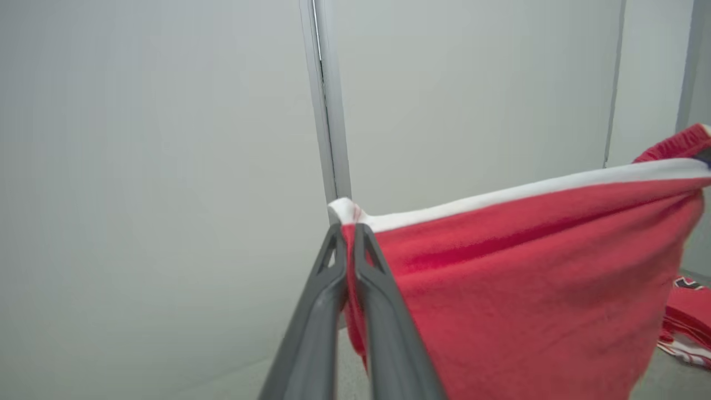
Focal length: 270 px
### Distance from camera: which is greater, point (611, 125) or point (134, 290)?
Point (611, 125)

### What's the straight distance from point (410, 39) over to point (611, 125), in cm?
Roughly 96.9cm

### What's the length of the vector from point (134, 290) to point (195, 241), in cm?
Roughly 16.5cm

